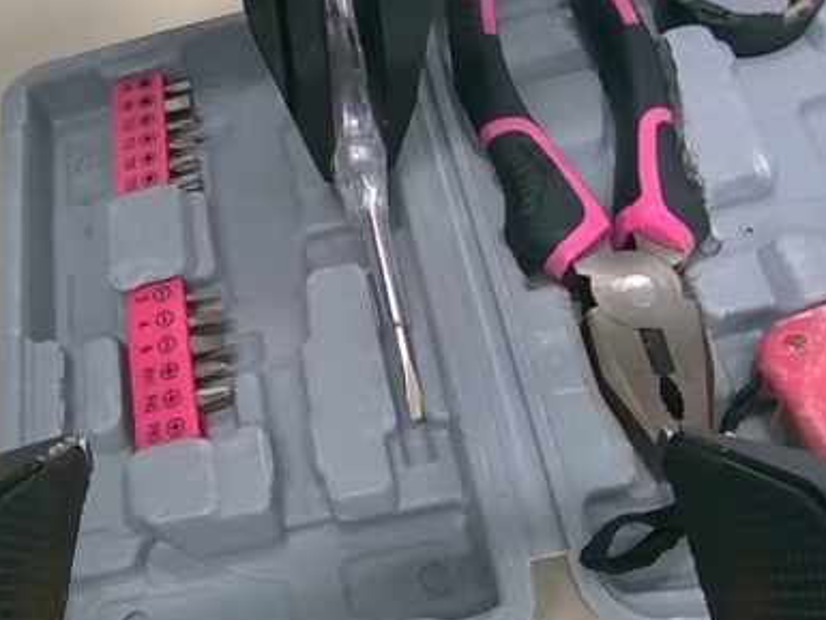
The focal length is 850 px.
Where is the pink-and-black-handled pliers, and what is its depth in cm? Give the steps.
Pixel: (616, 258)
Edge pixels: (504, 222), (682, 167)
Size in the image = sqrt((682 - 504)^2 + (222 - 167)^2) = 186 px
Physical size: about 4.6 cm
Depth = focal length * physical size / size in the image = 850 * 4.6 / 186 = 21.0 cm
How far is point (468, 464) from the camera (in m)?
0.190
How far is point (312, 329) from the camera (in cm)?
21.1
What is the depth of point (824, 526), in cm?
6.9
